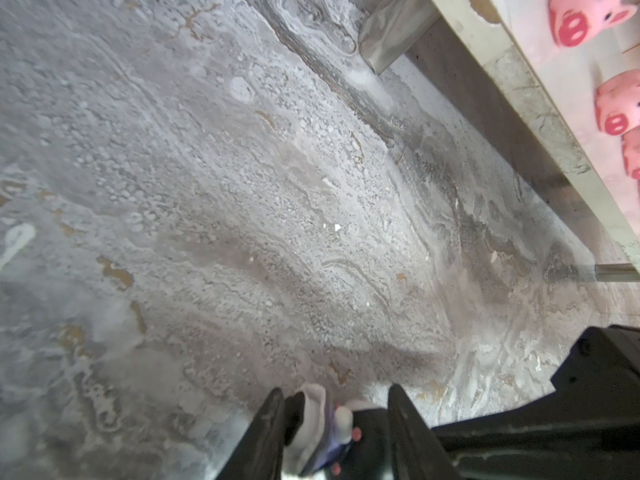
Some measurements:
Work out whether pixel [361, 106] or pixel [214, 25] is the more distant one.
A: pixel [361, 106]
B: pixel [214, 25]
A
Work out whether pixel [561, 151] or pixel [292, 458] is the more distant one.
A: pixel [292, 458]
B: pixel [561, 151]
B
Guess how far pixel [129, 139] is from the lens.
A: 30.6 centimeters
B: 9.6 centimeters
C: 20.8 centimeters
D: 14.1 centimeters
B
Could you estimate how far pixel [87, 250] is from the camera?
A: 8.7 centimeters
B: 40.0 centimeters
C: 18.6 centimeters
A
